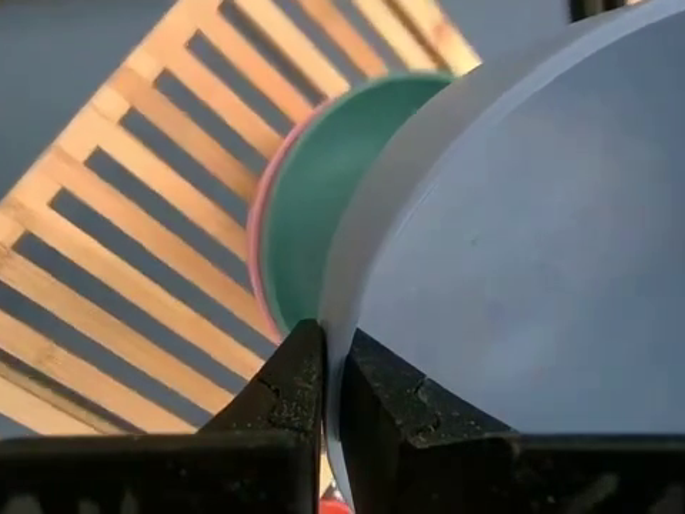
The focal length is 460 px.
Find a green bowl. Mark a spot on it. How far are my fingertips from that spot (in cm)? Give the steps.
Where the fingertips would meet: pixel (326, 341), depth ≈ 11.0 cm
Green bowl: pixel (341, 142), depth ≈ 20.1 cm
Forward = object depth - fingertip depth = 20.1 - 11.0 = 9.1 cm
Right of the fingertips ≈ 1.5 cm
Down from the fingertips ≈ -7.1 cm
Straight-line distance = √(forward² + right² + down²) = √(9.1² + 1.5² + (-7.1)²) = 11.6 cm
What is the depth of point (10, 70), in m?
0.350
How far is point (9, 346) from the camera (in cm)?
22.2
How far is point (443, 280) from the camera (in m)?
0.128
